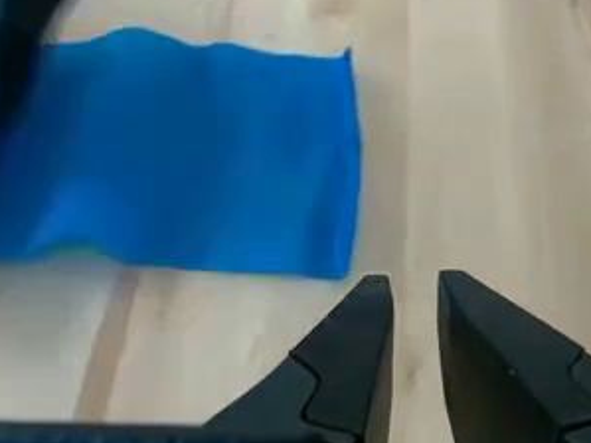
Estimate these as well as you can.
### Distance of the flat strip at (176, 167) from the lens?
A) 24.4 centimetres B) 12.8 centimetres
A

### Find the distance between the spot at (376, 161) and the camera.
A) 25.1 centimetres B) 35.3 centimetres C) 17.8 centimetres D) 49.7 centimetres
A

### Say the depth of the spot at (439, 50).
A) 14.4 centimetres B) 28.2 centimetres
B

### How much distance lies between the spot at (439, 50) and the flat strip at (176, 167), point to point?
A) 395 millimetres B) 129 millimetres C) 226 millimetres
B

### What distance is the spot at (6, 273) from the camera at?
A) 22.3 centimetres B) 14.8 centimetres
A

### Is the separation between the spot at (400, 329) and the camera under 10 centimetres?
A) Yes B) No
B

